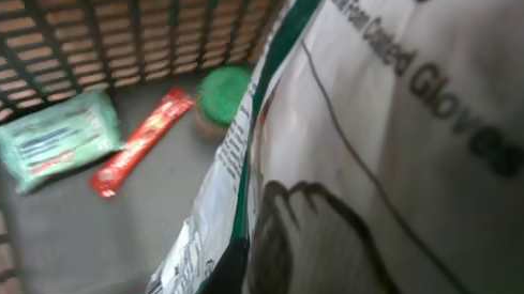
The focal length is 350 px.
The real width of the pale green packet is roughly 0.071 m.
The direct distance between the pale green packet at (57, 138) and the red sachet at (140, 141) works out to 0.087 m.
